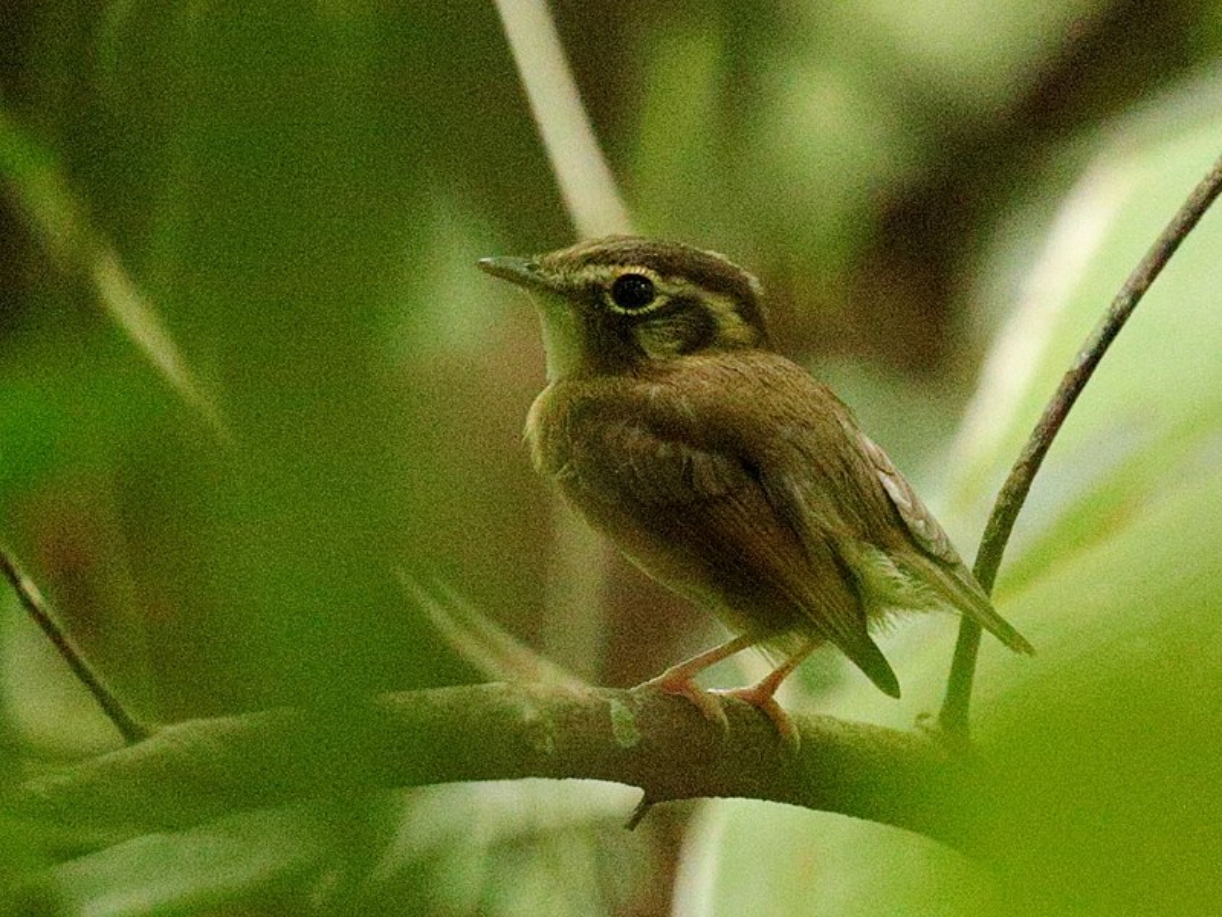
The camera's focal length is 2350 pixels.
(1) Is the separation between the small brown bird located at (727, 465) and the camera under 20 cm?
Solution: No
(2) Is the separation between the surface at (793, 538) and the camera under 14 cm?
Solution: No
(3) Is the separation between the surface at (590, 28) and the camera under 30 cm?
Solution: No
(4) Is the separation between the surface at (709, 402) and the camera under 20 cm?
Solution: No
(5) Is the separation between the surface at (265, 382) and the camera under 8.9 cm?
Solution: No
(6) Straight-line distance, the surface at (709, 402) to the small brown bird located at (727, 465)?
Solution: 1.2 cm
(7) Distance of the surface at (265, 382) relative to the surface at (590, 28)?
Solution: 26.2 cm
